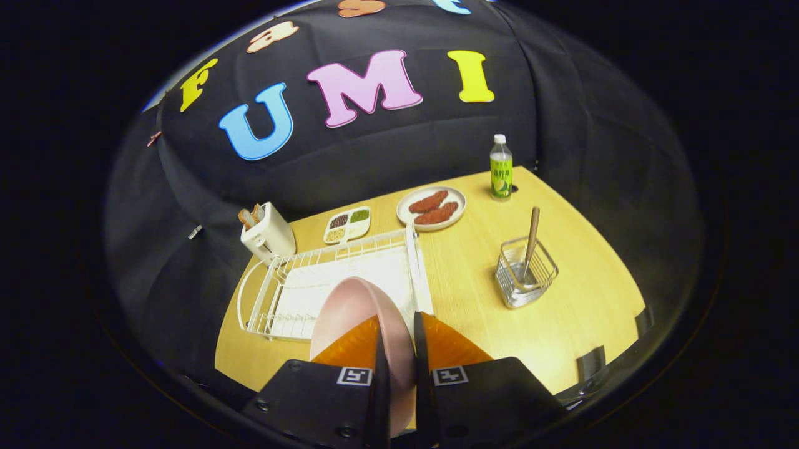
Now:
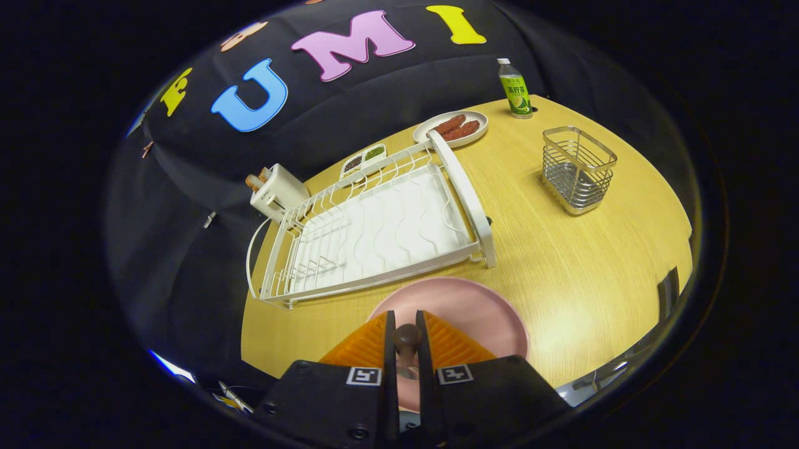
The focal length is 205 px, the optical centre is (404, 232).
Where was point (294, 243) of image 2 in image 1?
[278, 289]
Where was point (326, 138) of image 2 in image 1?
[318, 186]
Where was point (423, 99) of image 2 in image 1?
[415, 165]
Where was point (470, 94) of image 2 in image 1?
[461, 159]
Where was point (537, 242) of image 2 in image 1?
[474, 329]
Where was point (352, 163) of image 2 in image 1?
[338, 220]
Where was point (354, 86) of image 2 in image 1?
[354, 138]
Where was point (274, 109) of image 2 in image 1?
[276, 144]
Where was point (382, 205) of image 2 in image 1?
[357, 274]
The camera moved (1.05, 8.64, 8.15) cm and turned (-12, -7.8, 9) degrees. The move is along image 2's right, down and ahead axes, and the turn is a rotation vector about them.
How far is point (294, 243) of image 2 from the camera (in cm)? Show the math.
Same point in image 1: (278, 289)
Lens distortion: too large to triangulate
Depth by eye: about 49.3 cm
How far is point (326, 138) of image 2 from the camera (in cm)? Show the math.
Same point in image 1: (318, 186)
Lens distortion: too large to triangulate
Depth by eye: about 62.8 cm
